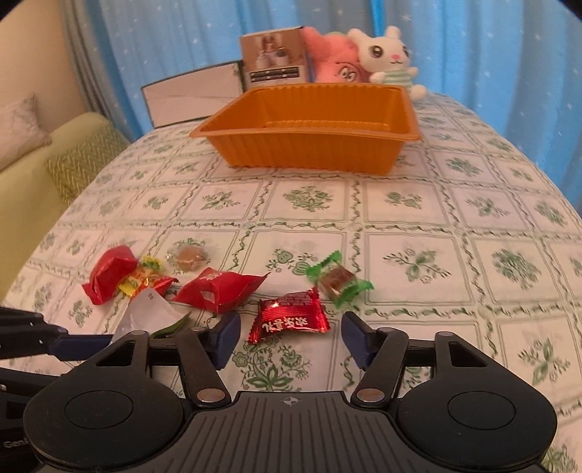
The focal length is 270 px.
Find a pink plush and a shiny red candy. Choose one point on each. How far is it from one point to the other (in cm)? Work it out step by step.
Pink plush: at (334, 53), depth ≈ 46.5 cm
Shiny red candy: at (295, 311), depth ≈ 17.1 cm
Gap in the image plane ≈ 47.2 cm
Depth gap = 46.5 - 17.1 = 29.4 cm
Total distance = √(gap in the image plane² + depth gap²) = √(47.2² + 29.4²) = 55.6 cm
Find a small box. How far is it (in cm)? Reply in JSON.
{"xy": [273, 56], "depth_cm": 47.4}
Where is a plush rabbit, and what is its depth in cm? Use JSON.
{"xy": [385, 56], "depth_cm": 41.4}
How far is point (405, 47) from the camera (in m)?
0.41
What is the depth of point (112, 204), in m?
0.35
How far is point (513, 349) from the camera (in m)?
0.13
